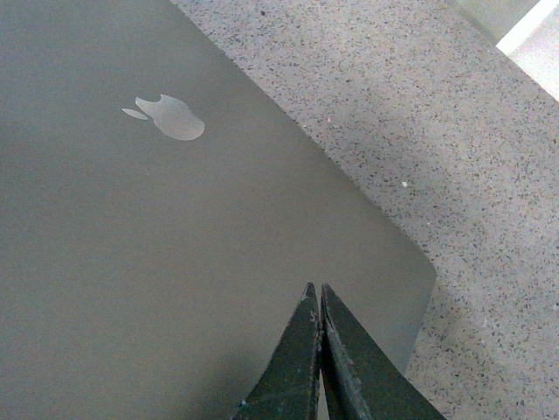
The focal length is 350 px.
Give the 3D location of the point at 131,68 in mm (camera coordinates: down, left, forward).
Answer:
(-105, 107, 248)

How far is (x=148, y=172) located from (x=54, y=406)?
0.13 metres

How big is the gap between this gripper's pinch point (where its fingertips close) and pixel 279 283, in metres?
0.11

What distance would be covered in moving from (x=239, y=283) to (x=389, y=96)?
19.3 cm

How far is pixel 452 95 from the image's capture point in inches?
11.45

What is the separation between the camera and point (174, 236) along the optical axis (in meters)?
0.21

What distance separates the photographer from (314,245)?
22.1cm

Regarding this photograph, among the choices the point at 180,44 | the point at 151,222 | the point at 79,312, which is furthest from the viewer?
the point at 180,44

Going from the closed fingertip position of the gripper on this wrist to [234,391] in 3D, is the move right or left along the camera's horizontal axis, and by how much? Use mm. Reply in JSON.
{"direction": "left", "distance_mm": 32}

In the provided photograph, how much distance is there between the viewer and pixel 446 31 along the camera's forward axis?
316mm

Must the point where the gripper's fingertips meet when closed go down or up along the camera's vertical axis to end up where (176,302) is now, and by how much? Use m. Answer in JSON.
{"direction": "down", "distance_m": 0.027}

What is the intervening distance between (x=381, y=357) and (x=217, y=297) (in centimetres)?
14.2

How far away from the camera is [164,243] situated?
205mm

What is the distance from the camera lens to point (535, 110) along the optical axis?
0.979 feet

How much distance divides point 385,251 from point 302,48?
179 mm

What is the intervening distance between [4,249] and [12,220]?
1.7 cm

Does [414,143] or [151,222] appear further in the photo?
[414,143]

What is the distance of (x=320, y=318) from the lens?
8.4cm

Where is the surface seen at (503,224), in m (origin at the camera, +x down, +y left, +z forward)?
(0.007, -0.166, 0.256)

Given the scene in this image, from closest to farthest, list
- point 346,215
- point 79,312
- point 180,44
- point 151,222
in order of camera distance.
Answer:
point 79,312 < point 151,222 < point 346,215 < point 180,44

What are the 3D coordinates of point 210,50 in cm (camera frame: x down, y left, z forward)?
(-12.5, 5.3, 26.4)

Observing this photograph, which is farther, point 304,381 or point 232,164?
point 232,164

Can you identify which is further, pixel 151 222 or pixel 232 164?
pixel 232 164

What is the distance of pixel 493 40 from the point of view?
0.33 m

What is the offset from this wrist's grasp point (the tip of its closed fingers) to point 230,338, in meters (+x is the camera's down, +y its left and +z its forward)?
(0.046, 0.036, 0.092)

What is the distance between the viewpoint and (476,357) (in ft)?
0.72

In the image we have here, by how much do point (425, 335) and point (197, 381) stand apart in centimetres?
14.2
